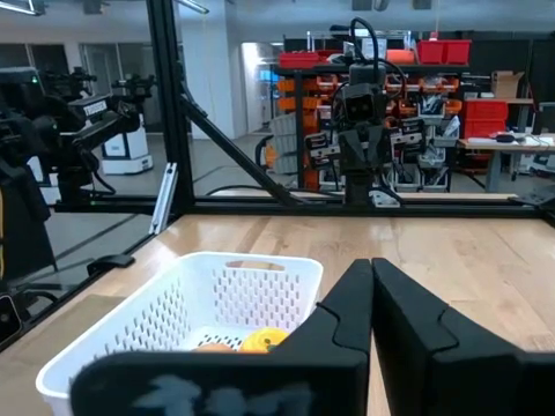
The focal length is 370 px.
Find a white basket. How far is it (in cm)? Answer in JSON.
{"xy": [206, 302], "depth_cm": 38.2}
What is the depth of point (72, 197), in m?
0.751
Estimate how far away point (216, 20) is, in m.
4.520
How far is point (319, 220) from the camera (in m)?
0.720
